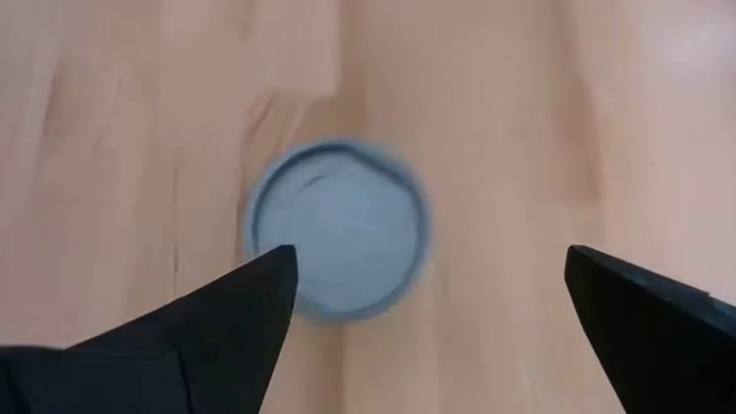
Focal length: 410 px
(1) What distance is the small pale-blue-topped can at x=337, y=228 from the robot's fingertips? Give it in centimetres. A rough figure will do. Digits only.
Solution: 5
